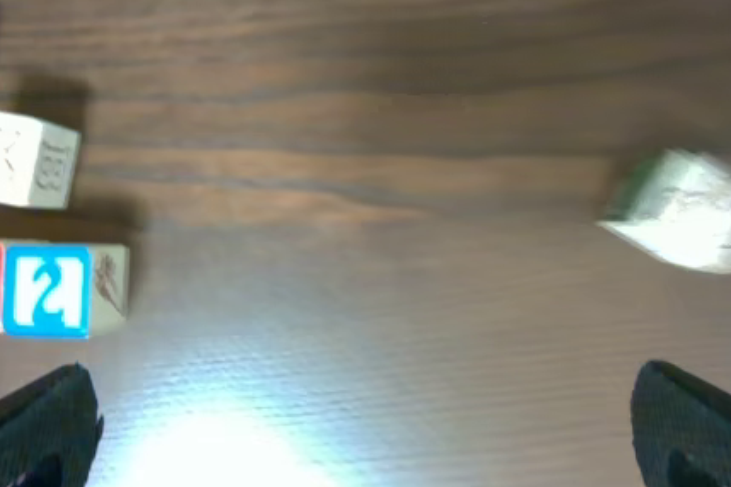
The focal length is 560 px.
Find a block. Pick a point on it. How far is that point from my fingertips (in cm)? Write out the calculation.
Where the fingertips would meet: at (355, 406), depth ~ 9.5 cm
Block: at (11, 160), depth ~ 18.4 cm
Forward = object depth - fingertip depth = 18.4 - 9.5 = 8.9 cm
Right of the fingertips ~ -11.5 cm
Down from the fingertips ~ -4.9 cm
Straight-line distance = sqrt(forward**2 + right**2 + down**2) = sqrt(8.9**2 + (-11.5)**2 + (-4.9)**2) = 15.3 cm
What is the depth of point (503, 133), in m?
0.21
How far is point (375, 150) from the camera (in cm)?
21.2
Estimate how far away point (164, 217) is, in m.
0.21
